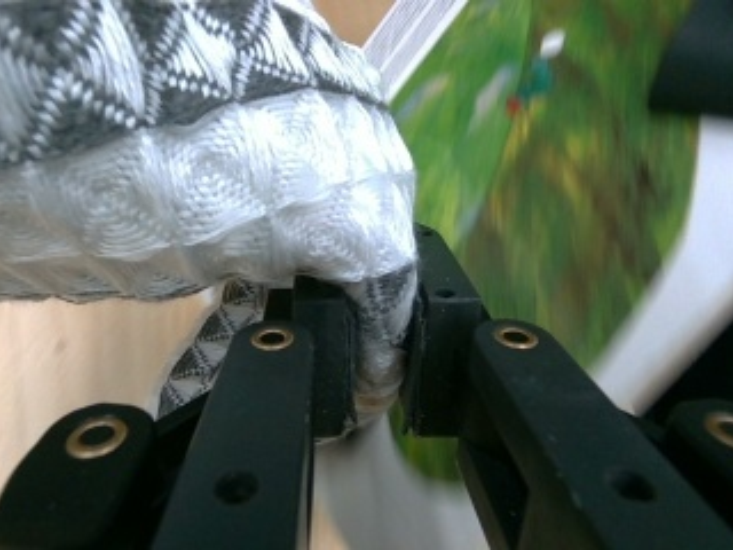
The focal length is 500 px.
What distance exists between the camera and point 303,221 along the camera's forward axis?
7.0 centimetres

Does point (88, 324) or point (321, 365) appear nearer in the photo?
point (321, 365)

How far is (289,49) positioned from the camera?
65 mm

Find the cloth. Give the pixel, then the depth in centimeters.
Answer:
(131, 147), 5.6 centimeters

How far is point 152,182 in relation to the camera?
2.32 inches

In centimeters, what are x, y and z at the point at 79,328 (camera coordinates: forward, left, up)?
(19.2, 11.6, -2.2)

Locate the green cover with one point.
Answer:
(555,182)

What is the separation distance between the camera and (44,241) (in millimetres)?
58

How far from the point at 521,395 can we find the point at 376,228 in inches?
1.24

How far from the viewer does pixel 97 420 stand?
0.201 ft

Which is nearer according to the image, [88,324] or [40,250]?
[40,250]

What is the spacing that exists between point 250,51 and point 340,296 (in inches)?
1.51

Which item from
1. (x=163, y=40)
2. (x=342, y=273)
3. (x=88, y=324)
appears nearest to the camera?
(x=163, y=40)

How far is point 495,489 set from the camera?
0.073 meters

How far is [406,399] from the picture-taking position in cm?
9.3

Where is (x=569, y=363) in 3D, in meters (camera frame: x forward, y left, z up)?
(0.071, -0.028, -0.012)

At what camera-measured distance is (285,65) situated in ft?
0.210

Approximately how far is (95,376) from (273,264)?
0.150 meters

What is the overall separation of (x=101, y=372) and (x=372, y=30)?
24.1 cm
